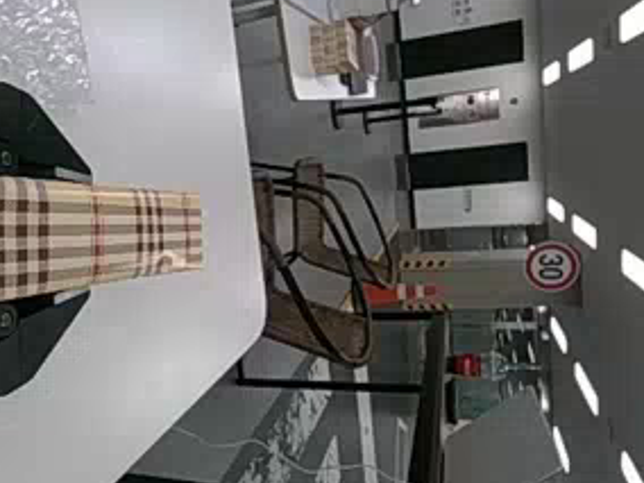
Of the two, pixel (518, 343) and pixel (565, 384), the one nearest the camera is pixel (565, 384).
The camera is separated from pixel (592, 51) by 6.1m.
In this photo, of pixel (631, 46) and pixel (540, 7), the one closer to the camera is pixel (631, 46).
